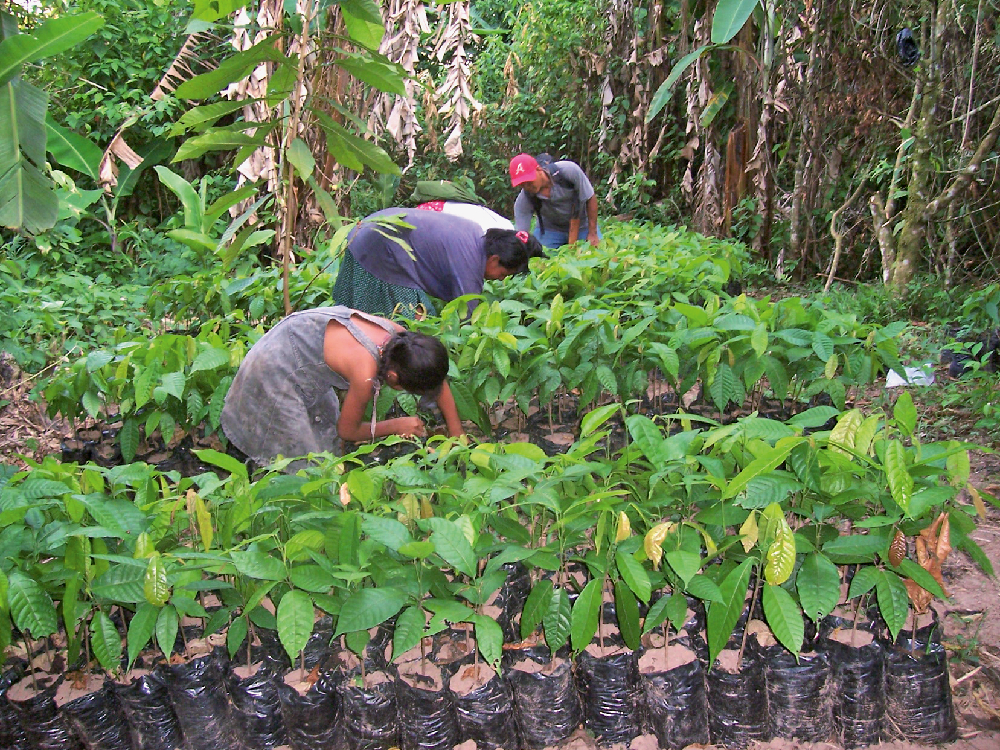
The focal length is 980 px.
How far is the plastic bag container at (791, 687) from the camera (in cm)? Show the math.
Edge pixels: (777, 644), (792, 739)
Actual span ≈ 17.9 cm
Span in the image = √((792 - 777)² + (739 - 644)²) = 96 px
Depth = focal length · actual span / span in the image = 980 · 17.9 / 96 = 182.7 cm
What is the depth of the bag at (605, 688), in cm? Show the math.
Edge pixels: (607, 643), (613, 743)
Actual span ≈ 17.5 cm
Span in the image = √((613 - 607)² + (743 - 643)²) = 100 px
Depth = focal length · actual span / span in the image = 980 · 17.5 / 100 = 171.5 cm
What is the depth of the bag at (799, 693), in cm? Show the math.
Edge pixels: (778, 645), (792, 739)
Actual span ≈ 17.8 cm
Span in the image = √((792 - 778)² + (739 - 645)²) = 95 px
Depth = focal length · actual span / span in the image = 980 · 17.8 / 95 = 183.6 cm
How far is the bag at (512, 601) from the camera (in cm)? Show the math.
Edge pixels: (522, 562), (505, 640)
Actual span ≈ 16.0 cm
Span in the image = √((522 - 505)² + (640 - 562)²) = 80 px
Depth = focal length · actual span / span in the image = 980 · 16.0 / 80 = 196.0 cm
